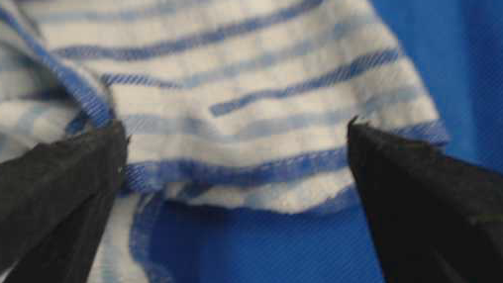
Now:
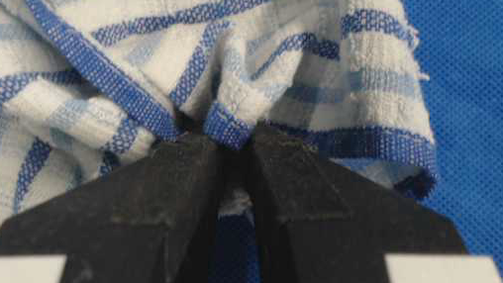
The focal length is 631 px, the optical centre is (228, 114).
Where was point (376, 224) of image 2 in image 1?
on the gripper
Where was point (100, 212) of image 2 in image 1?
on the gripper
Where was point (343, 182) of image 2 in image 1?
on the gripper
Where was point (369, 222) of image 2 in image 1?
on the gripper
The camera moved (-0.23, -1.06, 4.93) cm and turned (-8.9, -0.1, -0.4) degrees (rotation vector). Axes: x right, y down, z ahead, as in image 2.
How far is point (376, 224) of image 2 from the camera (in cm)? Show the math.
In image 1: it moves with the camera, so can't triangulate
Depth ≈ 8.5 cm
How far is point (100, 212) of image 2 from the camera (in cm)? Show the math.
In image 1: it moves with the camera, so can't triangulate
Depth ≈ 8.9 cm
